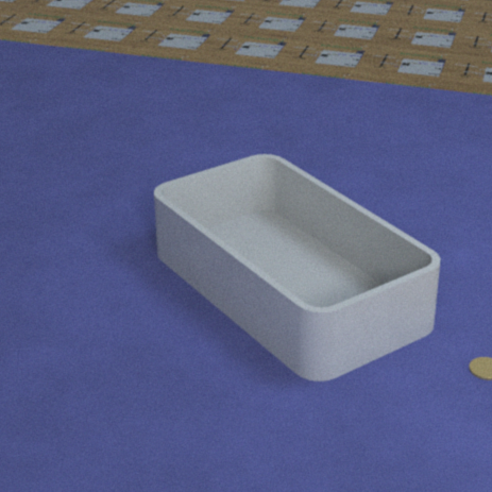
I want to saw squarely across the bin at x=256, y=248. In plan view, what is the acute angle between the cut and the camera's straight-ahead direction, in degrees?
55
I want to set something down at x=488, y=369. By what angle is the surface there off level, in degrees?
0
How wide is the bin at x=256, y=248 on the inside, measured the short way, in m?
0.09
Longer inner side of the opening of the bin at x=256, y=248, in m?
0.18
